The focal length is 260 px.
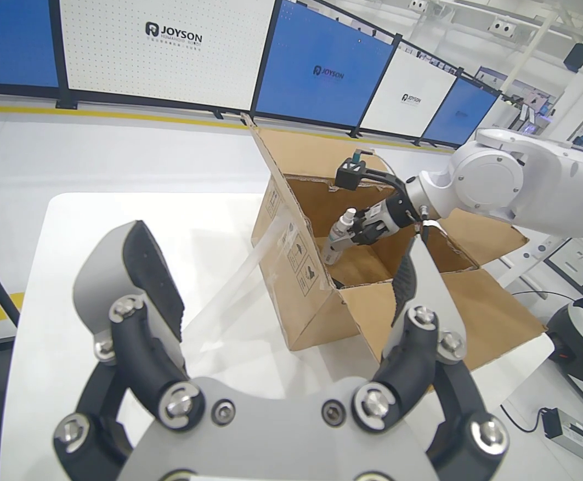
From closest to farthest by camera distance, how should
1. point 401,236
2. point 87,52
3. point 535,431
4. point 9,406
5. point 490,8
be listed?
1. point 9,406
2. point 401,236
3. point 535,431
4. point 87,52
5. point 490,8

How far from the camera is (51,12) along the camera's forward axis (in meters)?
1.394

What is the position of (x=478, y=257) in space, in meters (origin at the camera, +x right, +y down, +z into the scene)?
(0.315, 0.029, 0.448)

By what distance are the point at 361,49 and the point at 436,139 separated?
2249 millimetres

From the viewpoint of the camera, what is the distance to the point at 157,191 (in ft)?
4.857

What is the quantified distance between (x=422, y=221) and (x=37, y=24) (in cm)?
247.9

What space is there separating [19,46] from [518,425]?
346.9cm

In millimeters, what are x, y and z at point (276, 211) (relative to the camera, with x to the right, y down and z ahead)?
(-23, -46, 413)

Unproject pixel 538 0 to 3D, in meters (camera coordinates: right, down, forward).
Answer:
(4.249, -4.092, 3.847)

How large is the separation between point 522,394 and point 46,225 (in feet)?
6.144

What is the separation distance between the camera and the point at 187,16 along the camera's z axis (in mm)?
1737

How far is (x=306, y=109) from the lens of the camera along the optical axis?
2743 millimetres

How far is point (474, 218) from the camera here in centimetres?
50.7

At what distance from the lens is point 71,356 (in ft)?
0.979

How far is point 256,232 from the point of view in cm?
49.8

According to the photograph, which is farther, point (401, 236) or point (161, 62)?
point (161, 62)

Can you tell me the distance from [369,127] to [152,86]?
8.260ft

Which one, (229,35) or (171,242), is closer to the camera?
(171,242)

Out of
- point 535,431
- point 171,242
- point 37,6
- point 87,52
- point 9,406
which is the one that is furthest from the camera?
point 87,52

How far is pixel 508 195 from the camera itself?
12.23 inches

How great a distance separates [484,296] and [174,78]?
2.470 m

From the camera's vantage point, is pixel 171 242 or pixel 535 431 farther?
pixel 535 431

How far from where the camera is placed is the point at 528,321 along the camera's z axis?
0.351 meters
